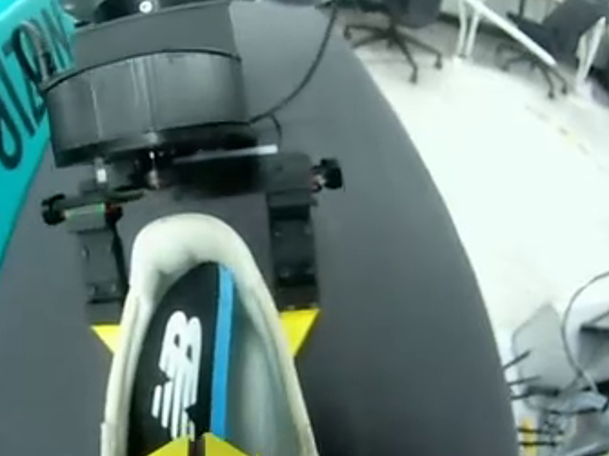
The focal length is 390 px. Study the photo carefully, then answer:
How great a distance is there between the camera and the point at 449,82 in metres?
2.137

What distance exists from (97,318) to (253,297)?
0.089 meters

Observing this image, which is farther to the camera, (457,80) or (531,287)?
(457,80)

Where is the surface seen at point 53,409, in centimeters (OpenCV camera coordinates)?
(-15.3, 11.2, 18.1)

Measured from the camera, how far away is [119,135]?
9.3 cm

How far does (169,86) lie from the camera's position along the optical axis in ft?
0.311

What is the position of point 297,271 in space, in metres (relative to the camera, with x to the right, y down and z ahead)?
(-0.003, 0.021, 0.185)

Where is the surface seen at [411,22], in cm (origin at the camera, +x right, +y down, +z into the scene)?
(66.3, -114.8, 188.5)

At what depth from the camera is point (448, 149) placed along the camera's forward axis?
1687mm

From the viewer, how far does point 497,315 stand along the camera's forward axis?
1.166 meters

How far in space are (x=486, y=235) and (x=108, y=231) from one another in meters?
1.460

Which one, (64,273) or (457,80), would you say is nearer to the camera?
(64,273)

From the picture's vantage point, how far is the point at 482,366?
9.34 inches

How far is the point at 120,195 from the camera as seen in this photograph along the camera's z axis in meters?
0.168

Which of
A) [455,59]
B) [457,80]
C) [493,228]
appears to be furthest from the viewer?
[455,59]

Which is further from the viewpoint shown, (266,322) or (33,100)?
(33,100)

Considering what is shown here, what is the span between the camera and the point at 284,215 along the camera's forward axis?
0.178 meters

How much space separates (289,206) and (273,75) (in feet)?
1.065

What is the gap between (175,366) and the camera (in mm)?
134

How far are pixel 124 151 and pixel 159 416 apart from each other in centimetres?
10.0

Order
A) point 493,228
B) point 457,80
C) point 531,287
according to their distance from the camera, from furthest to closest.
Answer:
point 457,80 > point 493,228 > point 531,287

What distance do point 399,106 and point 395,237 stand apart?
68.58 inches

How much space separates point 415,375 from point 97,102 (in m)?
0.227
